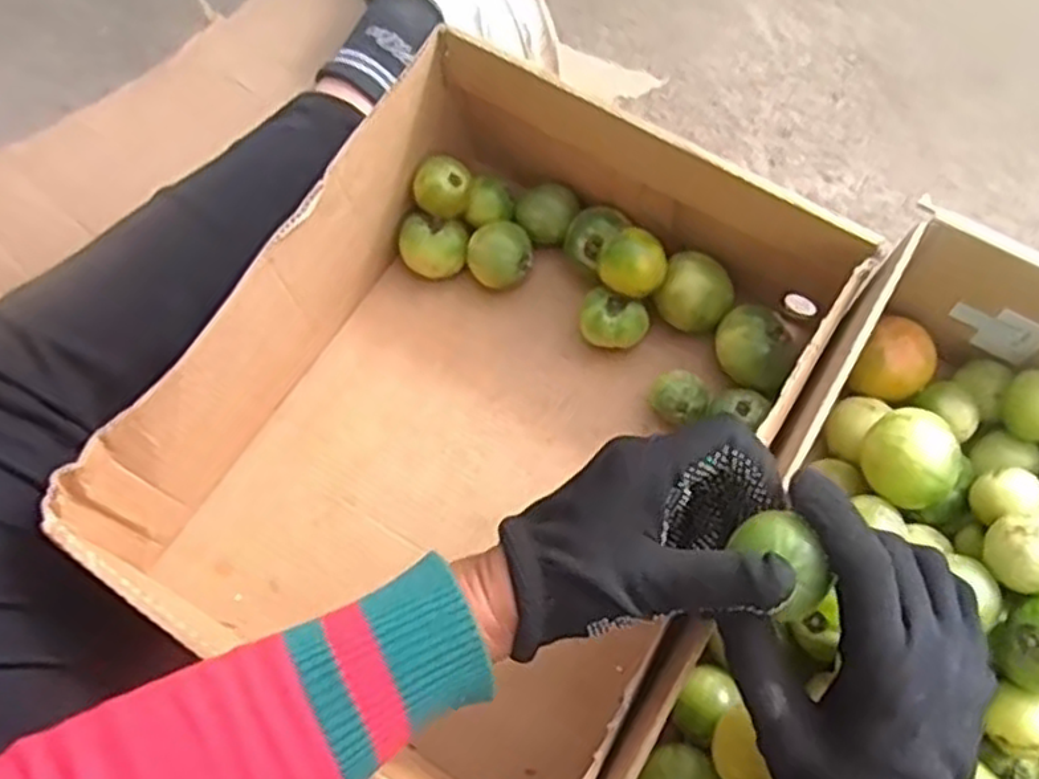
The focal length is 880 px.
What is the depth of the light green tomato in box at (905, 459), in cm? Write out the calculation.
Edge pixels: (858, 459), (963, 459)
True size ≈ 5.3 cm
Apparent size = 963 - 858 = 105 px
Distance = focal length · true size / apparent size = 880 · 5.3 / 105 = 44.4 cm
